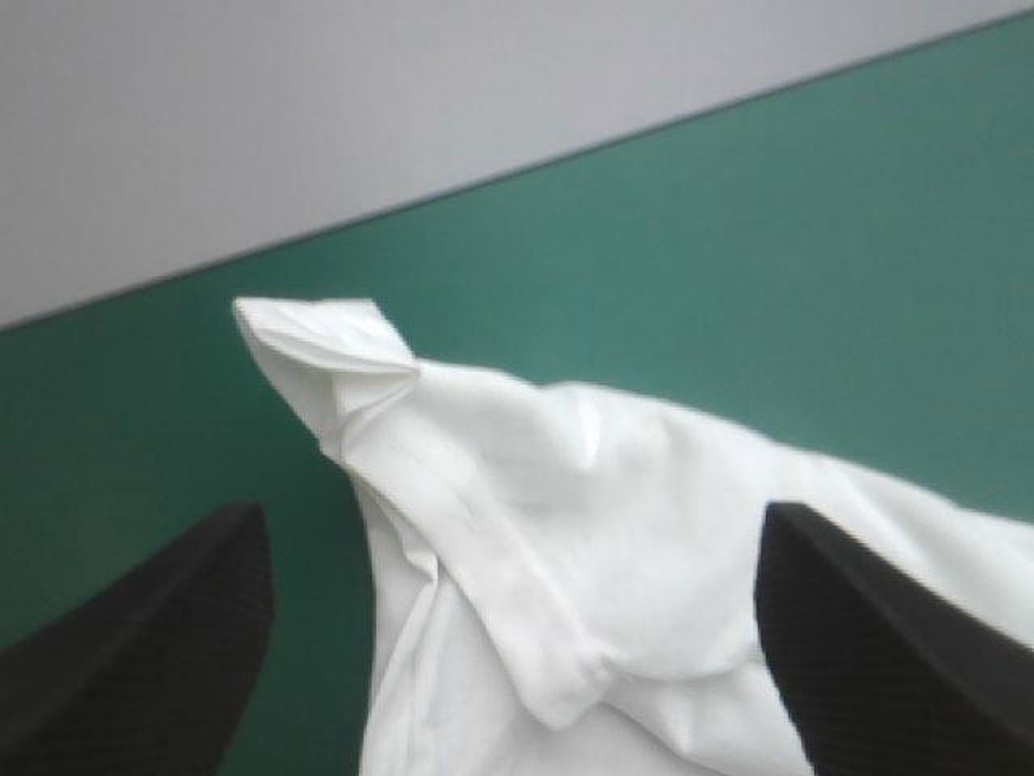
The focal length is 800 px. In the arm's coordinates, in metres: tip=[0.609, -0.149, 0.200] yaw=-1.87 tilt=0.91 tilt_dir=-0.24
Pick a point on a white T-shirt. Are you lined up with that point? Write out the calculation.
White T-shirt: pixel (566, 532)
Going straight down, the gripper lands at: (554, 677)
Error right in the picture ≈ 0.006 m
Error up in the picture ≈ 0.041 m
Picture right, in the arm's axes = (cos(yaw), sin(yaw)) = (cos(-1.87), sin(-1.87)) = (-0.295, -0.956)
Picture up, in the arm's axes = (-sin(yaw), cos(yaw)) = (0.956, -0.295)
Move = error right * picture right + error up * picture up = 0.006 * (-0.295, -0.956) + 0.041 * (0.956, -0.295) = (0.037, -0.018) m
New position = tip + move = (0.609, -0.149) + (0.037, -0.018) = (0.646, -0.167) m
Distance to move = sqrt(0.037^2 + (-0.018)^2) = 0.041 m
Lined up (within 0.02 m)? 0.041 >= 0.02, so no
